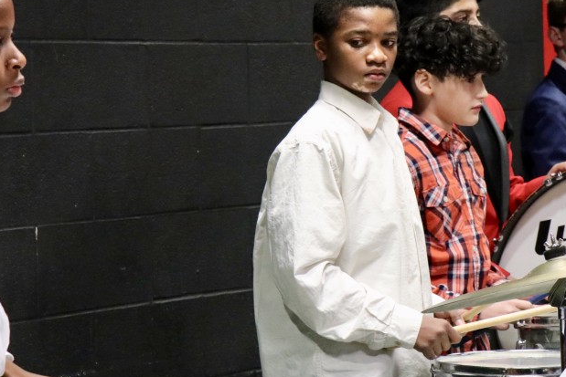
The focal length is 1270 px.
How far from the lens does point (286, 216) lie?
2.44 meters

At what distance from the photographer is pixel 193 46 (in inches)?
141

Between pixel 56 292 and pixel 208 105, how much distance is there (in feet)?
2.34

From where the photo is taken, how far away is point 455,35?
9.62ft

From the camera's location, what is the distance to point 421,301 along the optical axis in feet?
8.44

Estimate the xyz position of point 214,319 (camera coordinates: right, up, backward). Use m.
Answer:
(-0.20, -0.38, -3.68)

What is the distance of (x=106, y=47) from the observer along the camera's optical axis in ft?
11.2

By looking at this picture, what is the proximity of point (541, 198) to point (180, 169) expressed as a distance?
3.30ft

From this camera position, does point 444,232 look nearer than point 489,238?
Yes

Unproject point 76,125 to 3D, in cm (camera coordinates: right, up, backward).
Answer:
(-54, 16, -334)

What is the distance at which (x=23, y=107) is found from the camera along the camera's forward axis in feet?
10.6

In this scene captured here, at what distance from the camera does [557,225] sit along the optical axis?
3.30m

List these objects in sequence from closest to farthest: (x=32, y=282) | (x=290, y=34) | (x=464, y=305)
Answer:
(x=464, y=305)
(x=32, y=282)
(x=290, y=34)

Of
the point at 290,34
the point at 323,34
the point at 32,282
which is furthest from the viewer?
the point at 290,34

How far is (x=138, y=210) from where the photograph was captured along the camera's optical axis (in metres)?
3.47

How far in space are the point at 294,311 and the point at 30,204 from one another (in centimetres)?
102

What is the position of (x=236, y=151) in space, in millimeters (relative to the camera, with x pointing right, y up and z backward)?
(-135, 107, -3710)

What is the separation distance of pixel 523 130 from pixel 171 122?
1.04 m

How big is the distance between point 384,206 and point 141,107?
3.76 ft

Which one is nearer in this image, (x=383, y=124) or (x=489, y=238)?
(x=383, y=124)

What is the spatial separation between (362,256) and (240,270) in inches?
49.3

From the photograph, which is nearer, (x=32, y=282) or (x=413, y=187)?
(x=413, y=187)

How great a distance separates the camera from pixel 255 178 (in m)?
3.76
